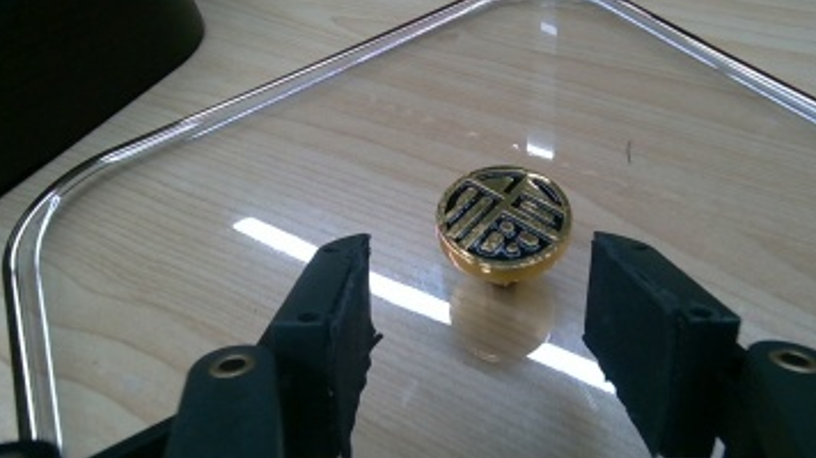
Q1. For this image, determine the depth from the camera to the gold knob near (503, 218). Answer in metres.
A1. The estimated depth of the gold knob near (503, 218) from the camera is 0.120 metres.

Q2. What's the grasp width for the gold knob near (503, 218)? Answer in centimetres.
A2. A gripper closing on the gold knob near (503, 218) needs an opening of about 3.1 centimetres.

